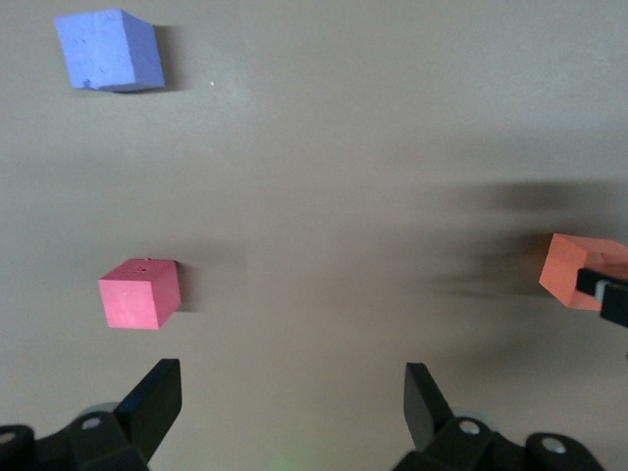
Estimate depth: the surface at (x=256, y=316). Give it in mm. Roughly is fine. Digits only. 470
What is the direct line distance between the surface at (x=493, y=160) and the surface at (x=356, y=298), in mm? Roughly is fine. Digits only. 212
The surface at (x=493, y=160) is how far from the camera, in mm? Roughly is fine. Digits only. 389
